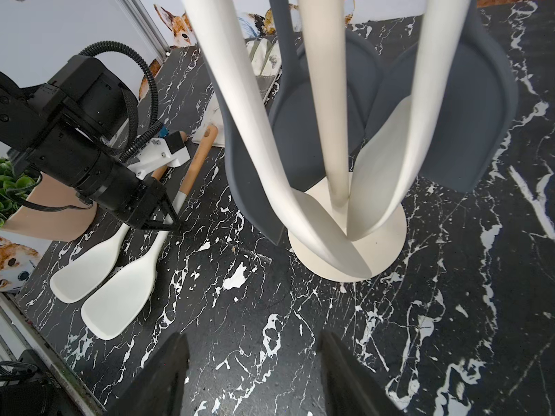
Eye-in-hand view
From the camera, how far is the point at <271, 379>?
A. 0.259 metres
B. 0.128 metres
A.

How far is the spatula near <121, 299> from the point at <65, 319>?
A. 0.324 metres
B. 0.081 metres
C. 0.162 metres
C.

Depth check: which is nearer the camera, the spatula near <121, 299> or the point at <18, 68>?
A. the point at <18, 68>
B. the spatula near <121, 299>
B.

Which is nearer to the camera, would you say: the point at <39, 143> or the point at <210, 265>?
A. the point at <210, 265>
B. the point at <39, 143>
B.

From the point at <506, 401>, how far is the point at <271, 379>?
A. 1.938 metres
B. 0.431 metres
C. 0.914 metres
D. 0.203 metres
D.

Okay, the point at <65, 319> versus the point at <506, 401>: which one's closer to the camera?
A. the point at <506, 401>
B. the point at <65, 319>
A.

Tell me how far into the scene the point at <146, 249> sits, measured from the camera.
A. 0.382 metres
B. 0.213 metres
A.

Compute the norm of the vector from the point at <210, 265> to the point at <39, 143>.
A. 0.231 metres
B. 0.340 metres
A.

